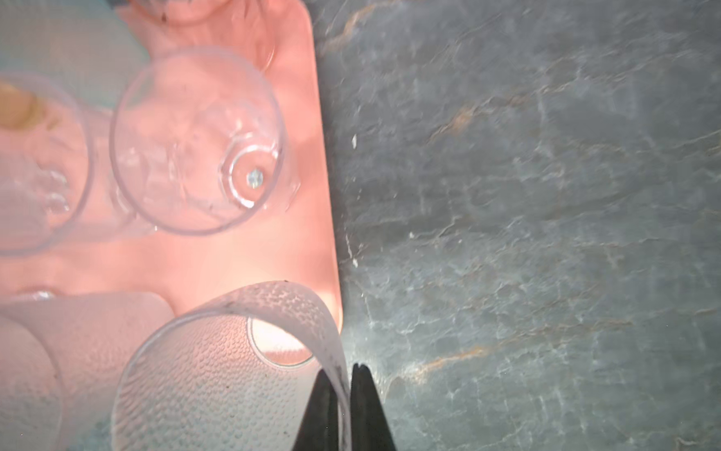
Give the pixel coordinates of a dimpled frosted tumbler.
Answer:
[212, 384]

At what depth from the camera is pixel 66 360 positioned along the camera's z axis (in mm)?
118

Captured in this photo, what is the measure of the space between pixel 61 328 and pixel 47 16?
0.147 m

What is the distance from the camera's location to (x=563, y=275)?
223 mm

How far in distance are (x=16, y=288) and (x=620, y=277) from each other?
47.7cm

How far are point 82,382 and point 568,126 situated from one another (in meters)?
0.342

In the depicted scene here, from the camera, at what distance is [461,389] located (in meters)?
0.219

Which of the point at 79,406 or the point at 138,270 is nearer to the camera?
the point at 79,406

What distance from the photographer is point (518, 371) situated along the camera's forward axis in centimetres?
22.0

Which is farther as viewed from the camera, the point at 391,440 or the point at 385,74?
the point at 385,74

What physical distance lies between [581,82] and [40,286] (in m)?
0.456

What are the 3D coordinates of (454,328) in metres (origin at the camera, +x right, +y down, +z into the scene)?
(0.071, 0.075, 0.219)

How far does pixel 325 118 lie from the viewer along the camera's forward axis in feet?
0.713

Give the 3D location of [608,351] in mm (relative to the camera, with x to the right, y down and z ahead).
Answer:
(187, 89, 223)

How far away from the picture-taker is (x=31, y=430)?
105 mm

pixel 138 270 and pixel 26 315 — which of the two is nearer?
pixel 26 315

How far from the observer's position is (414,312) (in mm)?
218

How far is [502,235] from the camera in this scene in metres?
0.222
